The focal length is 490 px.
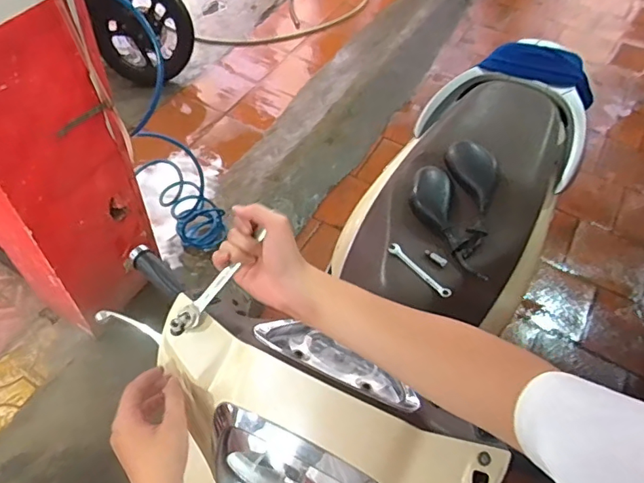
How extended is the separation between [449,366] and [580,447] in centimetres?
14.8

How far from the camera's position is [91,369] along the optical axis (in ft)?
5.073

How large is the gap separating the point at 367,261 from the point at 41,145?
770 mm

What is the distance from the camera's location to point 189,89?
2679 mm

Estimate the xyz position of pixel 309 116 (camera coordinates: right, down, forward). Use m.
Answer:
(-0.063, -0.586, 2.348)

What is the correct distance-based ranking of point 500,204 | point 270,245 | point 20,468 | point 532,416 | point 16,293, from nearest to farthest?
point 532,416
point 270,245
point 500,204
point 20,468
point 16,293

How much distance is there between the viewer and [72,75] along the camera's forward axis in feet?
3.443

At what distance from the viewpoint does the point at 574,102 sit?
1.208 meters

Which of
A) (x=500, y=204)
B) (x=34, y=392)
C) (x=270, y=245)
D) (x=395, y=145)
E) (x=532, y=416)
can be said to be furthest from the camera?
(x=395, y=145)

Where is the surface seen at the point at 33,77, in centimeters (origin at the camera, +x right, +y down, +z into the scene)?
(-59.0, -33.6, 97.1)

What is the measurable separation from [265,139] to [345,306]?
182.6 cm

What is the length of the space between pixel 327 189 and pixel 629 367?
1278 mm

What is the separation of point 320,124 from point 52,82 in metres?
1.384

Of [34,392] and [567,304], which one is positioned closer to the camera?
[34,392]

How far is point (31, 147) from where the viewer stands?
1037 millimetres

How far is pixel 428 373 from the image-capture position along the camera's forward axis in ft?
1.676

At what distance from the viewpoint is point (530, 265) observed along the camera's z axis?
110.2cm

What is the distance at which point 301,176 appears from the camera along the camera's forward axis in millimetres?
2138

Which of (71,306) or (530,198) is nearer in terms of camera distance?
(530,198)

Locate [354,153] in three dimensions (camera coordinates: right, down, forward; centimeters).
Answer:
(14.1, -40.0, 226.7)

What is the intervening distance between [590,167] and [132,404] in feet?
7.682

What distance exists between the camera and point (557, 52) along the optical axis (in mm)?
1269

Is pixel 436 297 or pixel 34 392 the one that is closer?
pixel 436 297
